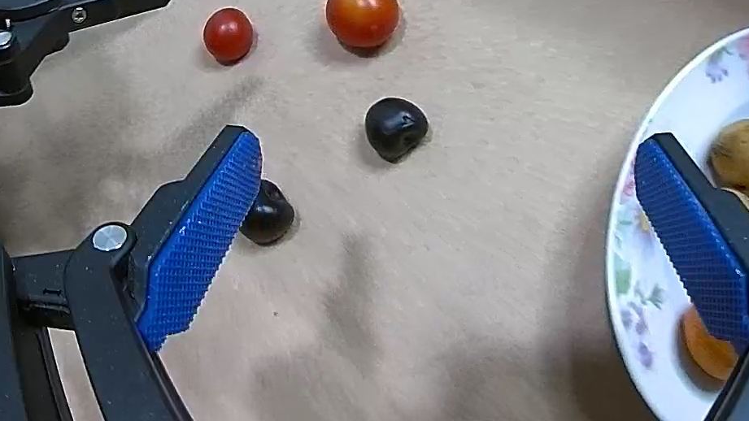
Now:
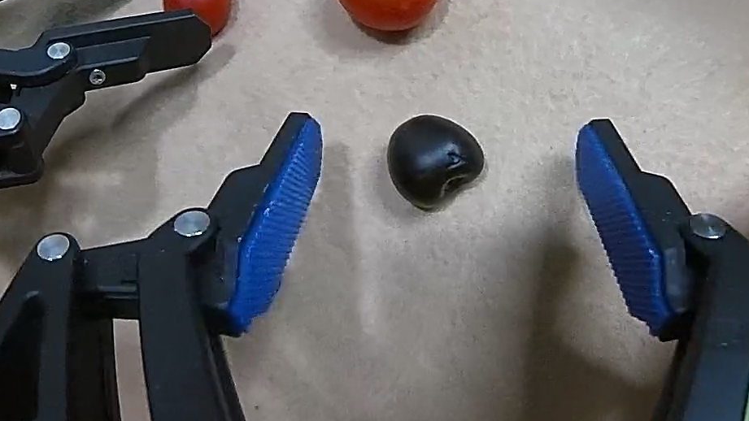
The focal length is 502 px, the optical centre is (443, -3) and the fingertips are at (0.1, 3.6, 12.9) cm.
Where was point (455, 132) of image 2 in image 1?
[408, 108]
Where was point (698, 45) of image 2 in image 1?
[579, 46]
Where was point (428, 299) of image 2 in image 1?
[393, 221]
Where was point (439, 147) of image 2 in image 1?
[397, 114]
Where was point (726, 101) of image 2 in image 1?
[601, 82]
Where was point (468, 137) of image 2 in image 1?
[417, 111]
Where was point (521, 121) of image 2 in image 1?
[453, 101]
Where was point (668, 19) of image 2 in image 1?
[557, 29]
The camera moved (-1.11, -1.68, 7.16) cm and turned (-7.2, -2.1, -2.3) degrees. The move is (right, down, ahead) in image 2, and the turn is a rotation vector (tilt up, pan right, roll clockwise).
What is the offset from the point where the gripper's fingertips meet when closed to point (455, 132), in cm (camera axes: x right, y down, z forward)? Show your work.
Same point in image 1: (408, 108)
Lens distortion: small
Corrected for the turn = (408, 108) rotated by (7.2, 2.1, 2.3) degrees = (424, 42)
Parallax in y = 42 − 132 = -90 px
Pixels from centre = 42 − (-3) = 45 px
Depth = (focal length × move down − pixels from centre × move ahead) ÷ parallax = (502 × (-1.68) − 45 × 7.16) ÷ (-90) = (-843.36 − 322.2) ÷ (-90) = -1165.56 ÷ (-90) = 13.0 cm
Right of the camera = (x − centre x) × depth ÷ focal length = (455 − 443) × 13.0 ÷ 502 = 0.3 cm
Down from the camera = (y − centre y) × depth ÷ focal length = (132 − (-3)) × 13.0 ÷ 502 = 3.5 cm
From the fingertips = (right, down, depth) − fingertips = (0.3, 3.5, 13.0) − (0.1, 3.6, 12.9) = (0.2, -0.1, 0.1) cm
Between the fingers? yes
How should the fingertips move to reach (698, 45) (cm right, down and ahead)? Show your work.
Same point in image 1: (579, 46)
Lens distortion: too large to triangulate
Estimated depth ≈ 13.8 cm
Right of the camera ≈ 7.8 cm
Down from the camera ≈ 1.5 cm
From the fingertips = (right, down, depth) − fingertips = (7.8, 1.5, 13.8) − (0.1, 3.6, 12.9) = (7.7, -2.1, 0.9) cm
Between the fingers? no
